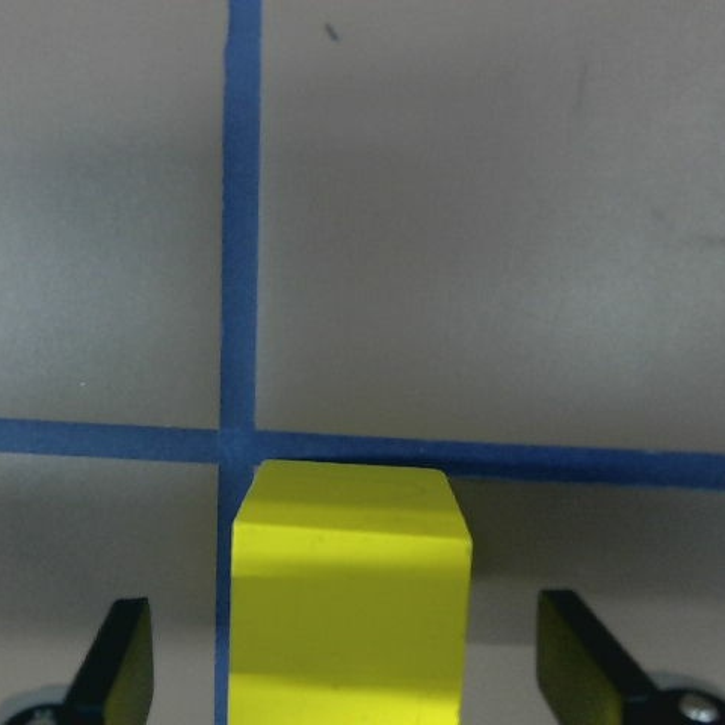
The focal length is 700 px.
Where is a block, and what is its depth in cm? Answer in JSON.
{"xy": [351, 555], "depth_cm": 14.2}
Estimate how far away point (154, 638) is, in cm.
20.5
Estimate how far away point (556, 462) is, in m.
0.19
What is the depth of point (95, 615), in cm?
20.6
